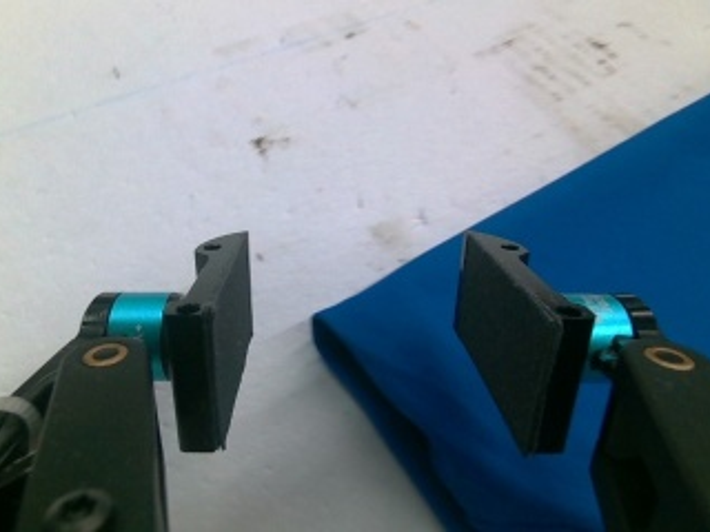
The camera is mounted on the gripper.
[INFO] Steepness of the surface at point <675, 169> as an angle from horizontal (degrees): 3°
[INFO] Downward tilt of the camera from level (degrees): 56°
